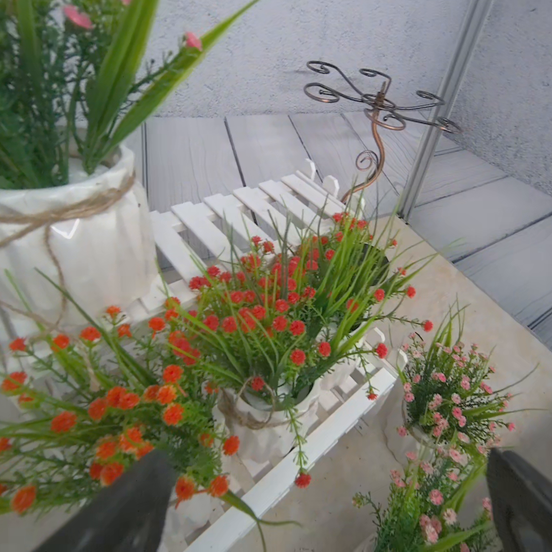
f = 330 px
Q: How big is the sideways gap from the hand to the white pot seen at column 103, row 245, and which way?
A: Around 116 millimetres left.
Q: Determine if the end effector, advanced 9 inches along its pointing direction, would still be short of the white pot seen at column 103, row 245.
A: no
